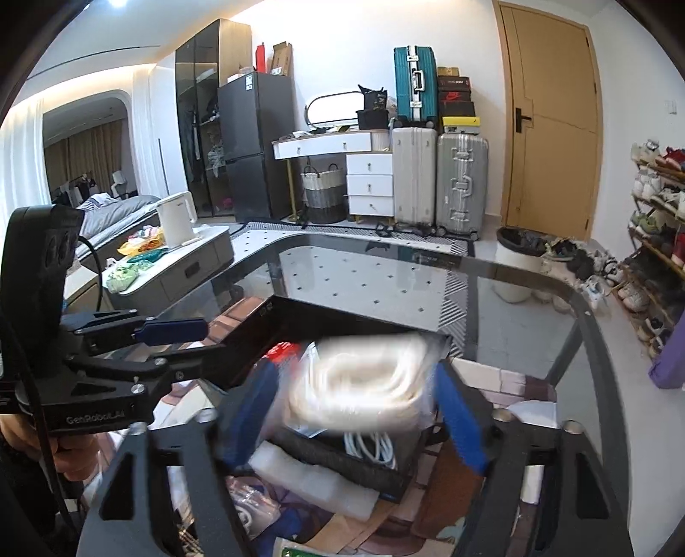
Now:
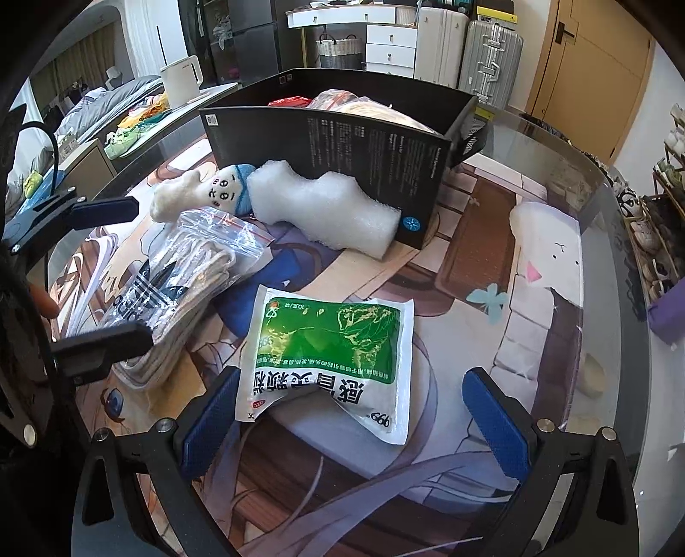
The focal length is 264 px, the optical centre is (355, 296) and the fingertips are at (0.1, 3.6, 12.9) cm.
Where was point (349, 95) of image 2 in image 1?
[328, 352]
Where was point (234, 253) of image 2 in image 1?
[249, 515]
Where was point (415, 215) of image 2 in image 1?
[391, 493]
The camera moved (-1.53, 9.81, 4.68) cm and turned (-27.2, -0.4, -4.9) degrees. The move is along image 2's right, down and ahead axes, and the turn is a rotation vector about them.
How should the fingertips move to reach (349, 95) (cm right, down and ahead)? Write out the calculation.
Match in image 1: (328, 352)
Lens distortion: too large to triangulate
Depth ≈ 15.3 cm
Right of the camera ≈ -0.4 cm
Down from the camera ≈ -14.9 cm
Offset = (right, down, depth) − fingertips = (-0.4, -14.9, 15.3) − (0.1, 3.6, 12.9) = (-0.5, -18.5, 2.4) cm
If I closed now, would that point be between the fingertips? no
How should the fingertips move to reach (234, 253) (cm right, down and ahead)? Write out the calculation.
Match in image 1: (249, 515)
Lens distortion: too large to triangulate
Depth ≈ 13.3 cm
Right of the camera ≈ -6.7 cm
Down from the camera ≈ -2.4 cm
Offset = (right, down, depth) − fingertips = (-6.7, -2.4, 13.3) − (0.1, 3.6, 12.9) = (-6.8, -6.0, 0.4) cm
If I closed now, would that point be between the fingertips? no
